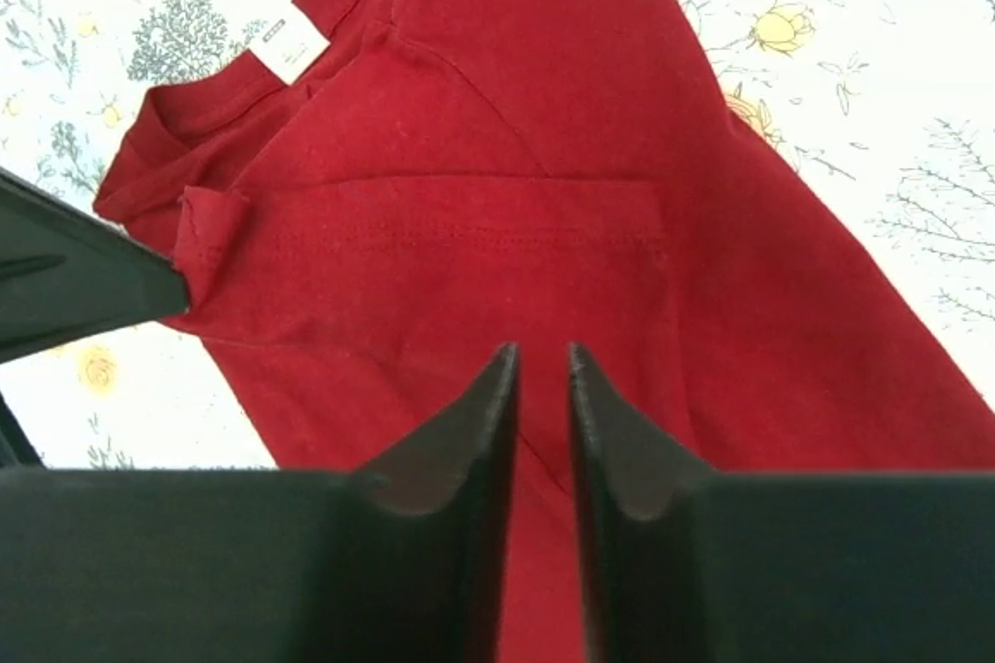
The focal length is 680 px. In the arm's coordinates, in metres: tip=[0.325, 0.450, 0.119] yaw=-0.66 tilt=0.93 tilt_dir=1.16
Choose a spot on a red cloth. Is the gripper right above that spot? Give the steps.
Red cloth: at (509, 158)
Going straight down, the gripper lands at: (621, 335)
Offset right in the image: about -0.039 m
Offset up in the image: about 0.061 m
Image right, in the arm's axes = (cos(yaw), sin(yaw)) = (cos(-0.66), sin(-0.66)) = (0.790, -0.613)
Image up, in the arm's axes = (-sin(yaw), cos(yaw)) = (0.613, 0.790)
Move = offset right * image right + offset up * image up = -0.039 * (0.790, -0.613) + 0.061 * (0.613, 0.790) = (0.007, 0.072) m
Target = tip + move = (0.325, 0.450) + (0.007, 0.072) = (0.332, 0.522) m
Length of the move = sqrt(0.007^2 + 0.072^2) = 0.072 m
Lined up (within 0.02 m)? 0.072 >= 0.02, so no
